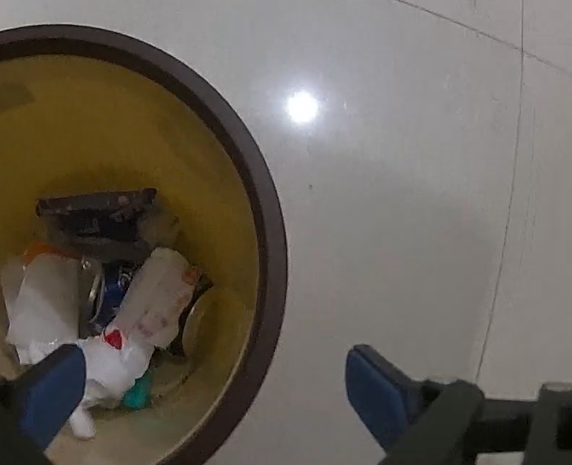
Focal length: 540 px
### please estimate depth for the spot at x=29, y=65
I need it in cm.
26 cm, roughly.

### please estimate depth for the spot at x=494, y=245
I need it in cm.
55 cm, roughly.

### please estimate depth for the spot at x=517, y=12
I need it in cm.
63 cm, roughly.

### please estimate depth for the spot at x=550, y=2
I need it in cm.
64 cm, roughly.

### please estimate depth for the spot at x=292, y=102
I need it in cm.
55 cm, roughly.

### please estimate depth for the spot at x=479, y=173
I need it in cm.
57 cm, roughly.

